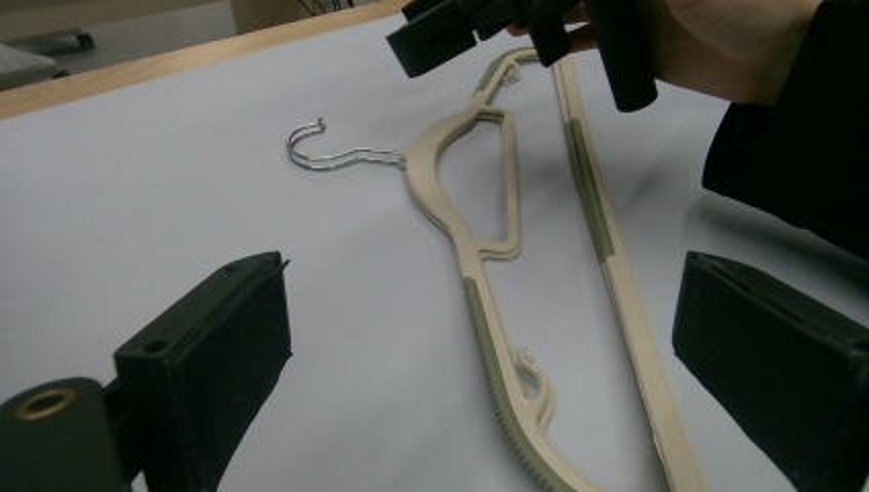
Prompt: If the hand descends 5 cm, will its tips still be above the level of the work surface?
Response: Yes.

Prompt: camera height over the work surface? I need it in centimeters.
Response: 17 cm.

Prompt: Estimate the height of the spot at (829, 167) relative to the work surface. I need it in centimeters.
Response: 6 cm.

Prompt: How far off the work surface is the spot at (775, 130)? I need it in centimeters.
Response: 7 cm.

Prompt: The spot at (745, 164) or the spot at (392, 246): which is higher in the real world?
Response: The spot at (745, 164).

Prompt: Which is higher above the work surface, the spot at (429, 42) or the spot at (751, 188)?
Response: The spot at (429, 42).

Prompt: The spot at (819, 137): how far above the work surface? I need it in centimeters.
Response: 7 cm.

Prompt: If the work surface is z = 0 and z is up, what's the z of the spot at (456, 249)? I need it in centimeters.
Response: 0 cm.

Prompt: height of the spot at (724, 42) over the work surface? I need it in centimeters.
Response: 10 cm.

